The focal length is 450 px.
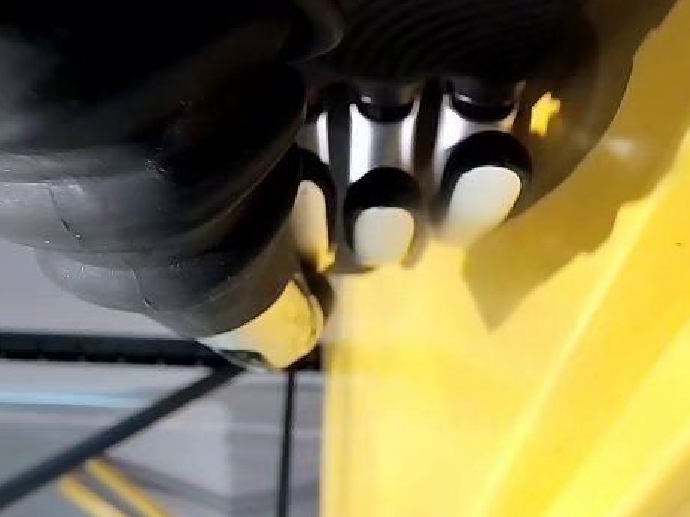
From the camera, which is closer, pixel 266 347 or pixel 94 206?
pixel 94 206

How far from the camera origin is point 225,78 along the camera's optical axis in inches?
2.17

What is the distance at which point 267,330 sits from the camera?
0.352 feet

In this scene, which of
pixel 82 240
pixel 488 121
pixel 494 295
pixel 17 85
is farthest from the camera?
pixel 494 295

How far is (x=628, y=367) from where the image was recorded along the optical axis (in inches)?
4.85

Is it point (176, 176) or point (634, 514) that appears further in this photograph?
point (634, 514)

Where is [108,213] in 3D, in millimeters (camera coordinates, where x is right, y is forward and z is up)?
(-33, 60, 6)

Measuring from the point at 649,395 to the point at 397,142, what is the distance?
90mm

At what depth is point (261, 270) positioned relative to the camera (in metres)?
0.09

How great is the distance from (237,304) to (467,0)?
66 mm

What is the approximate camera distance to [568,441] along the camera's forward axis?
0.458 ft

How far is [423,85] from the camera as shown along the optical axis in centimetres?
10.3

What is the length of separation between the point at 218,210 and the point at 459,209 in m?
0.07

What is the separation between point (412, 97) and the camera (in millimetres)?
105

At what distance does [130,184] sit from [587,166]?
11.0 centimetres

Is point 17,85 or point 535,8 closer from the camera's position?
point 17,85

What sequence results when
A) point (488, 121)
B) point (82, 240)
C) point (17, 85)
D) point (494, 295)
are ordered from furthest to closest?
1. point (494, 295)
2. point (488, 121)
3. point (82, 240)
4. point (17, 85)

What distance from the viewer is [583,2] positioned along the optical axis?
8.0cm

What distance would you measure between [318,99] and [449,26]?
1.51 inches

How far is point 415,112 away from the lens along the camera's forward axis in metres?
0.11

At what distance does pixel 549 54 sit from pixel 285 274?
0.08m

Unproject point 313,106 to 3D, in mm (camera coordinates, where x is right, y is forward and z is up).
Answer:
(-7, 107, 36)

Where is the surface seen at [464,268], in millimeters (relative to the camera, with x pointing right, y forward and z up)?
(44, 172, -4)
